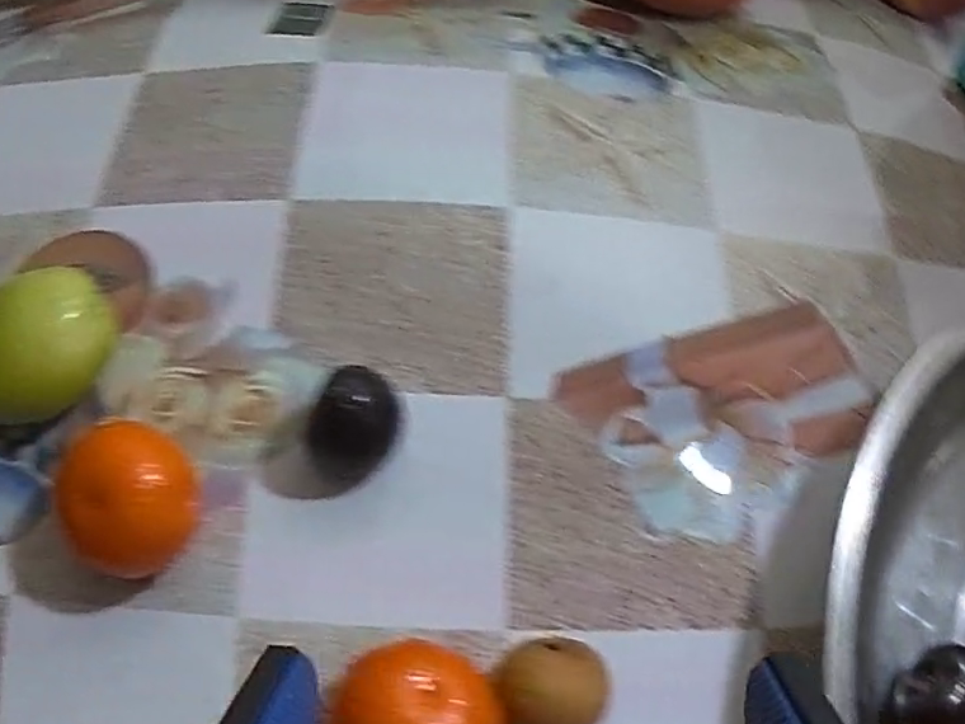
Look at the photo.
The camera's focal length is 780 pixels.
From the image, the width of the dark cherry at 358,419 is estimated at 2.1cm.
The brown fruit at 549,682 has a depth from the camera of 16.4cm.
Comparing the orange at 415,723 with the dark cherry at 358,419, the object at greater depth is the dark cherry.
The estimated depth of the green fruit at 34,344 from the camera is 16.8cm.
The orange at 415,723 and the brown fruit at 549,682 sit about 3.1cm from each other.
